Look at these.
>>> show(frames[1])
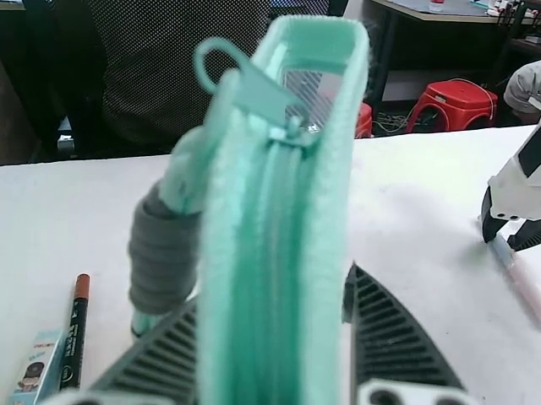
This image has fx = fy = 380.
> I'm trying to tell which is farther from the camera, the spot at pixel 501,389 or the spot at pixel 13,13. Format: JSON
{"value": "spot at pixel 13,13"}
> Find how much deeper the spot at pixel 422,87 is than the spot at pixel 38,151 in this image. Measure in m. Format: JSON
{"value_m": 0.834}
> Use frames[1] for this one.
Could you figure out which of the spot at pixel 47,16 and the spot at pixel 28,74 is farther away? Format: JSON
{"value": "spot at pixel 28,74"}
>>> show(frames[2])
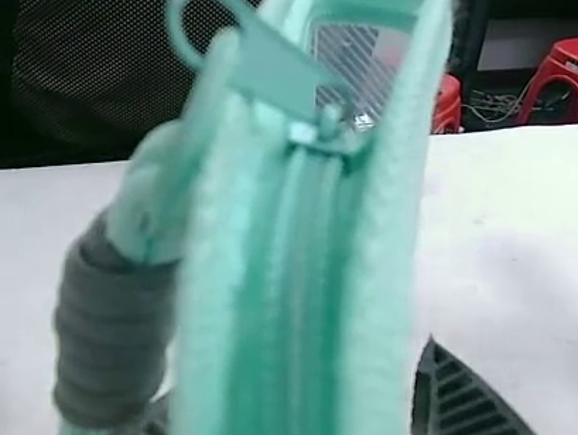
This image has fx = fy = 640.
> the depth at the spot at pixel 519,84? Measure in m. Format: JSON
{"value_m": 2.128}
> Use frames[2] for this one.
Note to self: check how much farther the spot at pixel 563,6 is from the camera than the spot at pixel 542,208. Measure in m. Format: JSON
{"value_m": 1.547}
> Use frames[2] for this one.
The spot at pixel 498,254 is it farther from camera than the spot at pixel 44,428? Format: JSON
{"value": true}
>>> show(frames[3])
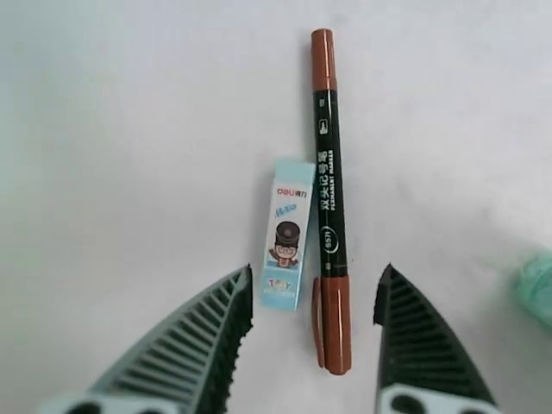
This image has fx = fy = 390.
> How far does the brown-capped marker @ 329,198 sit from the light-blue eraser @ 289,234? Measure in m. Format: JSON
{"value_m": 0.023}
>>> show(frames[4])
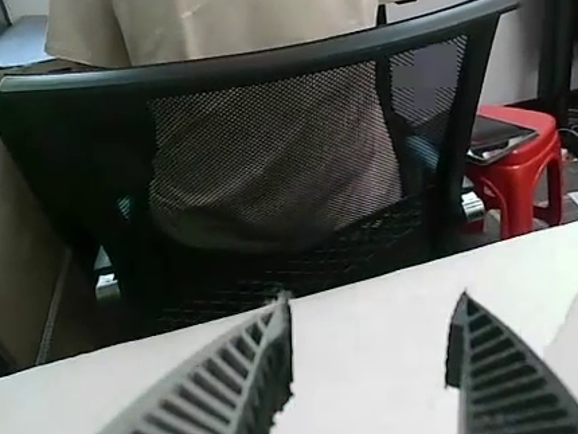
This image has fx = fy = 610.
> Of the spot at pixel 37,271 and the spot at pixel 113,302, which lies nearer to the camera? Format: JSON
{"value": "spot at pixel 113,302"}
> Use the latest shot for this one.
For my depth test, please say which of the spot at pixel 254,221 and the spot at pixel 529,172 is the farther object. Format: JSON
{"value": "spot at pixel 529,172"}
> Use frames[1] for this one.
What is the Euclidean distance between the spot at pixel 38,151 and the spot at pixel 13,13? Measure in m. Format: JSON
{"value_m": 0.433}
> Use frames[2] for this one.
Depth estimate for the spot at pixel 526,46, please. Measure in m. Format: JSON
{"value_m": 2.088}
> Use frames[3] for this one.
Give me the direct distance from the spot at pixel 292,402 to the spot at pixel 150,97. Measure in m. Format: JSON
{"value_m": 0.153}
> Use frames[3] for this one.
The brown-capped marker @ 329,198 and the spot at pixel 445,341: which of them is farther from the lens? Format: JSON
{"value": "brown-capped marker @ 329,198"}
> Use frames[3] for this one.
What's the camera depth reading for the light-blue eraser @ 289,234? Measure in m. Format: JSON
{"value_m": 0.160}
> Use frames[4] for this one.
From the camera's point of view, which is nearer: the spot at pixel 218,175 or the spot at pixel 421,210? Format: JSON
{"value": "spot at pixel 218,175"}
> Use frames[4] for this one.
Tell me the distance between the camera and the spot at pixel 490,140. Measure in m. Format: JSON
{"value_m": 1.383}
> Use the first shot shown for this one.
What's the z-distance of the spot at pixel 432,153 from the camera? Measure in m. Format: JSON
{"value_m": 0.536}
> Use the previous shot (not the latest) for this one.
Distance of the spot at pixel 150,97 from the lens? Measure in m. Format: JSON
{"value_m": 0.181}
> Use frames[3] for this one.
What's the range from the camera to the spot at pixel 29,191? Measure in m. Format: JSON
{"value_m": 0.186}
